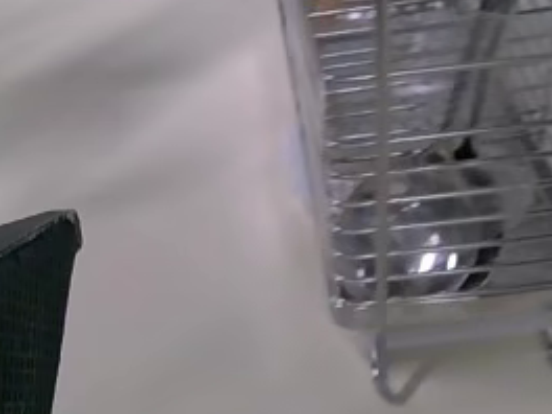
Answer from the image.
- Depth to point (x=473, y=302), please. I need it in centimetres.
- 25.2 cm
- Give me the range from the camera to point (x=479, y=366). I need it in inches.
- 10.0 in
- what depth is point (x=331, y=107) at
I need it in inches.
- 8.1 in
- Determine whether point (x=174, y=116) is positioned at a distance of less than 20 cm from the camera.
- no
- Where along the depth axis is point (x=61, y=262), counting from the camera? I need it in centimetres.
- 9.5 cm
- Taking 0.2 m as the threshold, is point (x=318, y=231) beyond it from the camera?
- yes
